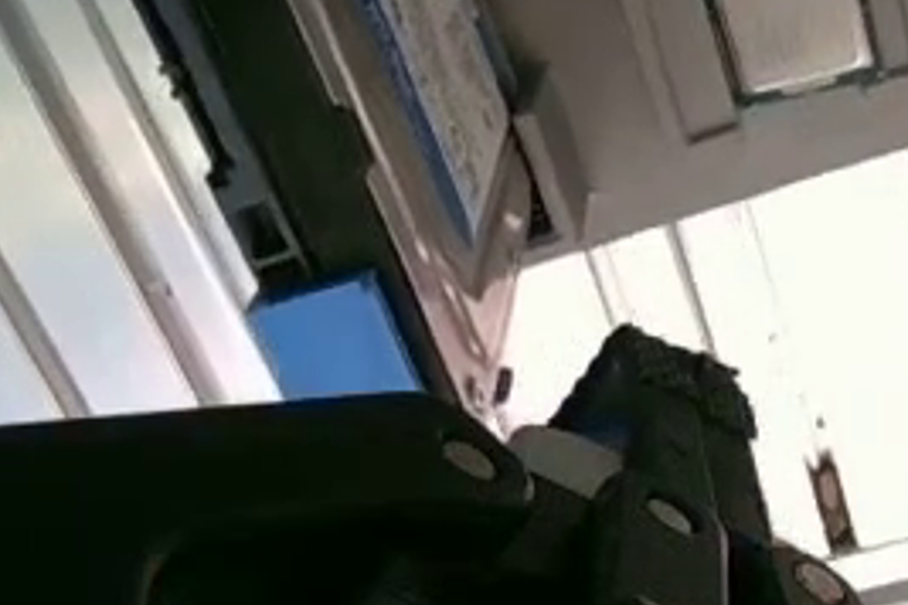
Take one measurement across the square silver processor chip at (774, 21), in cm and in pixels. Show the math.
Physical span ≈ 3.1 cm
Opposite edges: (725, 34), (857, 1)
Span in pixels = √((857 − 725)² + (34 − 1)²) = 136 px
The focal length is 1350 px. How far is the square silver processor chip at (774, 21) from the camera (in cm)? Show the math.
Distance from the camera = focal length × physical span / span in pixels = 1350 × 3.1 / 136 = 30.8 cm
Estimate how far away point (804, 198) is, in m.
0.35
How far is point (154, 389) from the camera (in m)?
0.39
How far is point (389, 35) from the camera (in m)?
0.22
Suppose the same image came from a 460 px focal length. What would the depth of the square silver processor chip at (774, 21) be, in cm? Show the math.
Distance from the camera = focal length × physical span / span in pixels = 460 × 3.1 / 136 = 10.5 cm
